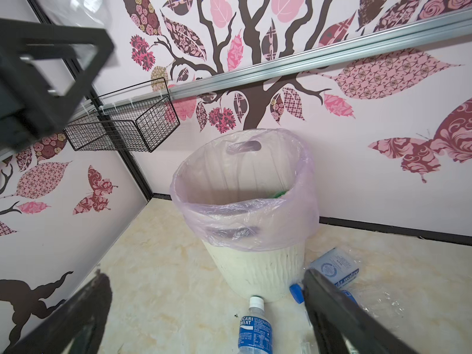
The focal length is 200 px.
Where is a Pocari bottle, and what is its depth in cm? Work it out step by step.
Pixel: (254, 334)
Edges: (240, 325), (270, 325)
Apparent size = 270 - 240 = 30 px
Real size ≈ 5.8 cm
Distance = focal length · real size / apparent size = 200 · 5.8 / 30 = 38.7 cm
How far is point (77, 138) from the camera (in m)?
0.692
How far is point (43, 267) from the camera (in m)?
0.643
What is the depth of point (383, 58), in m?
0.363
